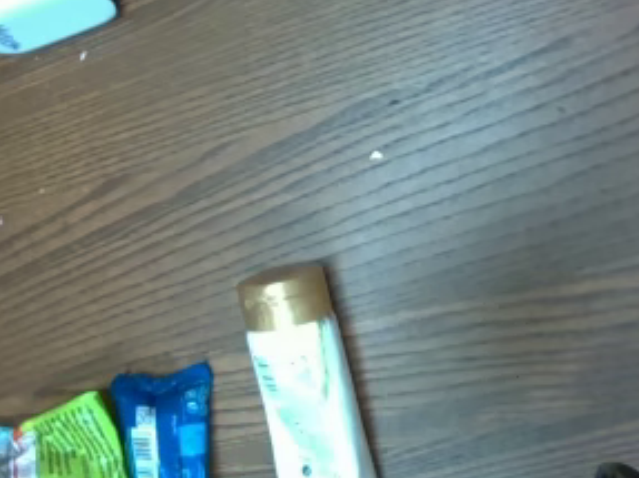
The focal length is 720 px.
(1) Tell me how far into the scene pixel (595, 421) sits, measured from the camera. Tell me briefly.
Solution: Pixel (595, 421) sits about 15 inches away.
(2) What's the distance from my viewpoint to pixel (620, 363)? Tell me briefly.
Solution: Estimated at 15 inches.
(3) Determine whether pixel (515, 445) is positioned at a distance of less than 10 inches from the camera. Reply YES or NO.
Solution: NO.
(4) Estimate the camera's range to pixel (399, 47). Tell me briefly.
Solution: 16 inches or so.
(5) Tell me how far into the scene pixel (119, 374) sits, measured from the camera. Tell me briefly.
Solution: I'd say 17 inches.
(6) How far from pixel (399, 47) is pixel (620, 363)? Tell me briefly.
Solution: Around 8 inches.
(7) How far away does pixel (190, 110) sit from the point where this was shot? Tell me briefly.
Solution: Close to 17 inches.
